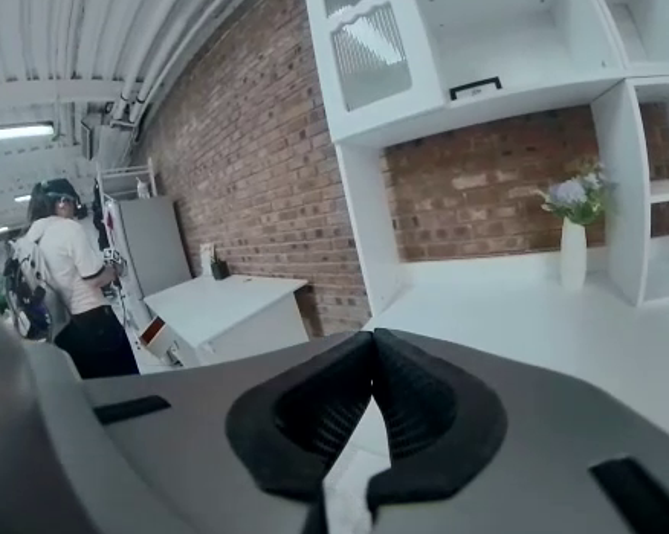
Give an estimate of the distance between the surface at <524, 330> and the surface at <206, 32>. Approximately 239.4 centimetres.
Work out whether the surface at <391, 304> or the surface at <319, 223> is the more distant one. Looks like the surface at <319, 223>.
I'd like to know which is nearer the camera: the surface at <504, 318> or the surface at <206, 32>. The surface at <504, 318> is closest.
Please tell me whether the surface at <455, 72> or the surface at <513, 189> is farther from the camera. Looks like the surface at <513, 189>.
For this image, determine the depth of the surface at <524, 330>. Roughly 41.5 centimetres from the viewpoint.
